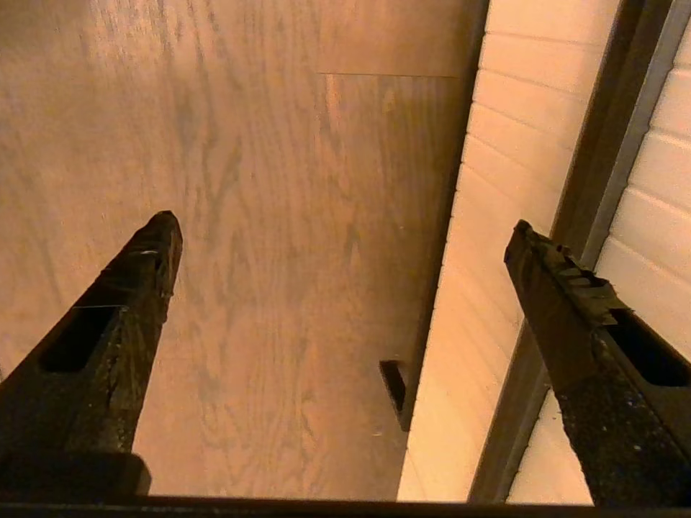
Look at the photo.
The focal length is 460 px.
### Say whether pixel (437, 416) is located less than 26 cm from the camera that shot this. Answer in JSON.
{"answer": false}

### How much distance separates the camera from pixel (179, 36)? Answer in cm. Answer in JSON.
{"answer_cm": 35.7}

### Check whether the distance from the camera to pixel (404, 304) is below 120 cm. Answer in JSON.
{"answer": true}

### Can you tell if pixel (507, 351) is more than 20 cm away from the camera? Answer in JSON.
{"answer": true}

